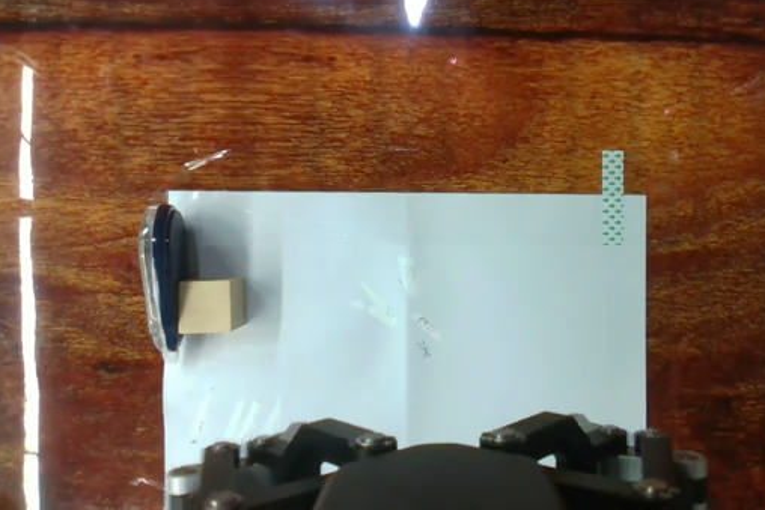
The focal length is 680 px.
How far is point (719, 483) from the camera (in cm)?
42.7
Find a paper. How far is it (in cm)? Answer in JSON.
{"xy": [448, 306], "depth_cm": 42.5}
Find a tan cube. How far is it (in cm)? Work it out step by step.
Position in the image: (210, 298)
Opposite edges: (212, 280), (212, 333)
Size in pixels = 333 − 280 = 53 px
True size ≈ 3.0 cm
Distance = focal length × true size / size in pixels = 680 × 3.0 / 53 = 38.5 cm
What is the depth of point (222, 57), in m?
0.423
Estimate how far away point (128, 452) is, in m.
0.422
